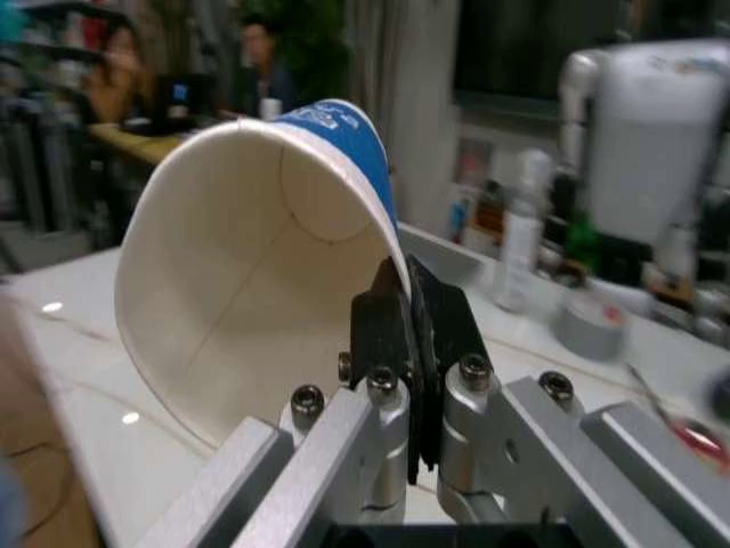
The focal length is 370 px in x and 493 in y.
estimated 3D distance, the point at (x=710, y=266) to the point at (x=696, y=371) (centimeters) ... 24.7
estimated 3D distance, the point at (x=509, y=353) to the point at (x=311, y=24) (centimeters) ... 259.7
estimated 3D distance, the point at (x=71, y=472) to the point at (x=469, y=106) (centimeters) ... 248.1
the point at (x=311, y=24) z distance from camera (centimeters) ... 265.7
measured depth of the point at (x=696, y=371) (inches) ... 22.6
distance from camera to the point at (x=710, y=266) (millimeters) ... 716
